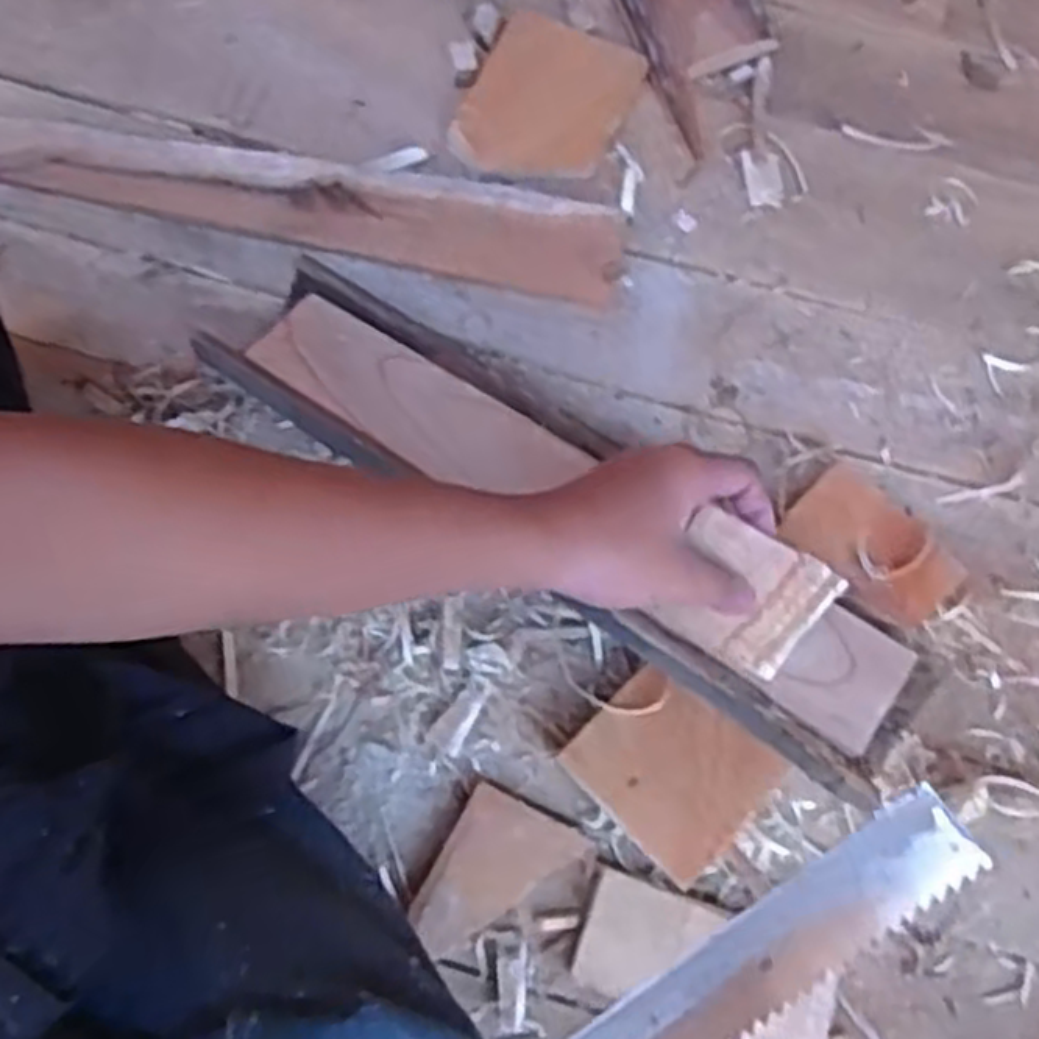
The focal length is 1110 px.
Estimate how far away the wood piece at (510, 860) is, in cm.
58.2
